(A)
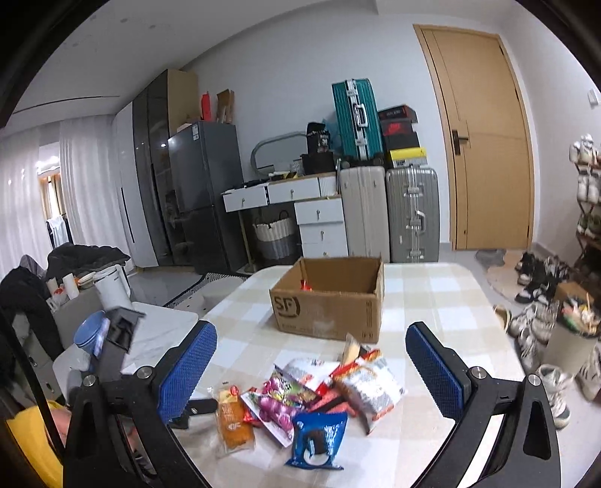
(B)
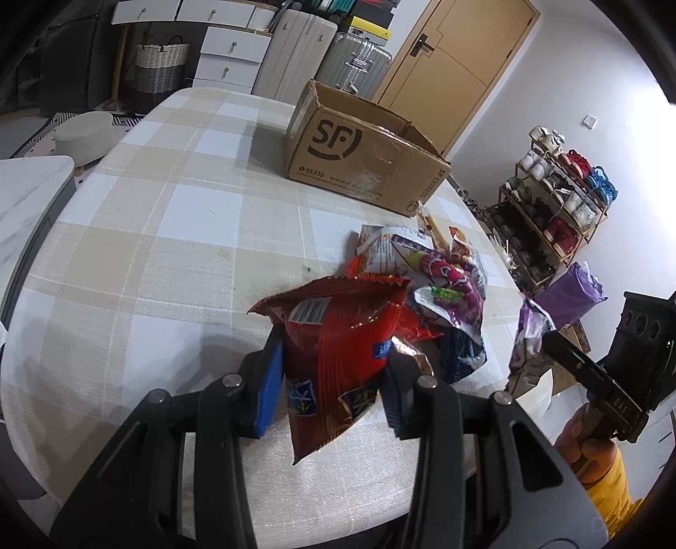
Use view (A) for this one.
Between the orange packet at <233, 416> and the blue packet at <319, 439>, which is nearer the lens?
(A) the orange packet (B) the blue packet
B
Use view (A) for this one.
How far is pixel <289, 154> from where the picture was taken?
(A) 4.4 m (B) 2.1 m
B
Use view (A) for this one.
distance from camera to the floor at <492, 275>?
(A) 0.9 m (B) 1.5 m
B
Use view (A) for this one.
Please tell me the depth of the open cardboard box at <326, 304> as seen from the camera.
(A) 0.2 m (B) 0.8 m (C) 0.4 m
C
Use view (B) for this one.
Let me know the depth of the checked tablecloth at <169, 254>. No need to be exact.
0.2 m.
